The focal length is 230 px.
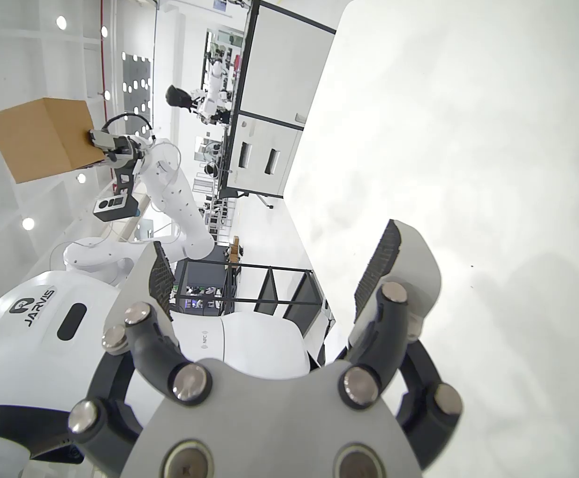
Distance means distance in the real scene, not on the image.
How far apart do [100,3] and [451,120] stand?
25.692 ft

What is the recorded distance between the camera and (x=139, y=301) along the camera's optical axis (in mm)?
80

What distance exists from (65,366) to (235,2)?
23.638ft

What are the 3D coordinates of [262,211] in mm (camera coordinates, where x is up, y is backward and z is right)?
(447, -3740, -480)

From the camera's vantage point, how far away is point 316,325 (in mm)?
1827

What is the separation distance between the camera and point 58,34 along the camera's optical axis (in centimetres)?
361.1

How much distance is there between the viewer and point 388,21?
1.283 ft

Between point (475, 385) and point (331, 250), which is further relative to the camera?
point (331, 250)

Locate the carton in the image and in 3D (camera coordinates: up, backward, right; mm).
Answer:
[44, 137], at (114, -220, -277)

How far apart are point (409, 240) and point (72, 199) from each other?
6.835 meters

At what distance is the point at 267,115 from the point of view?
0.896 m

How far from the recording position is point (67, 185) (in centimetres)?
452.6

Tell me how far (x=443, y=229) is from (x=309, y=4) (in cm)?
408.4

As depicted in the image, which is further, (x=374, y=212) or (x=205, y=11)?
(x=205, y=11)

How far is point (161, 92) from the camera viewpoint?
18.390 ft

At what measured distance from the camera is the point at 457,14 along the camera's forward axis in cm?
26.2

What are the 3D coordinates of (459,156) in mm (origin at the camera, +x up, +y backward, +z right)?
(97, -260, 201)

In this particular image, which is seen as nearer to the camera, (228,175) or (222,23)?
(228,175)
